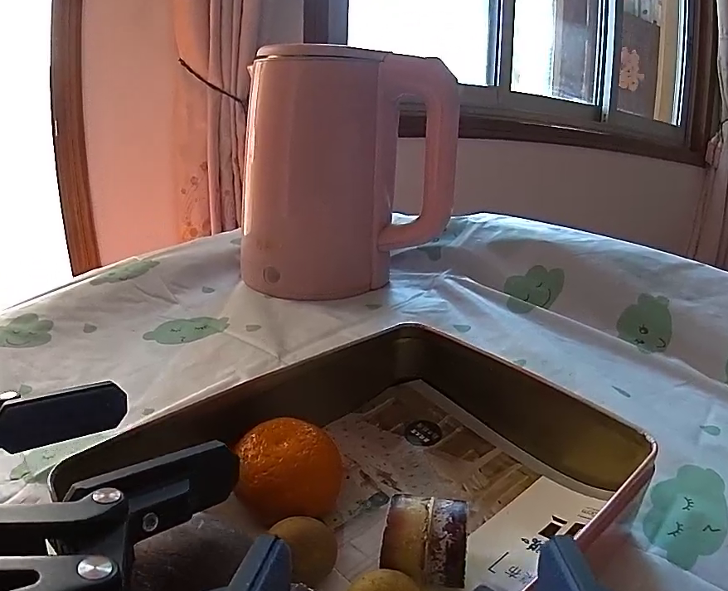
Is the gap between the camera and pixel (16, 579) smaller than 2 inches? No.
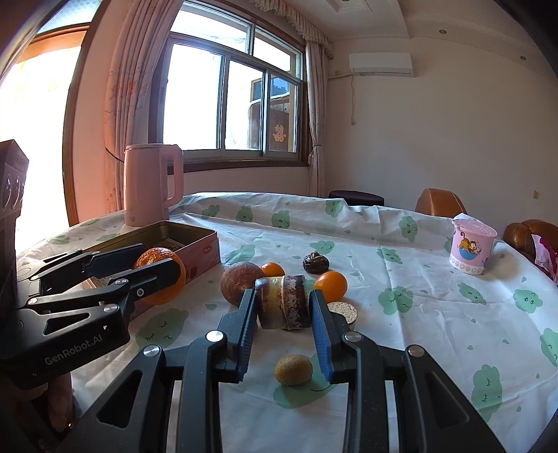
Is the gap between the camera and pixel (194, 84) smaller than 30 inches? No.
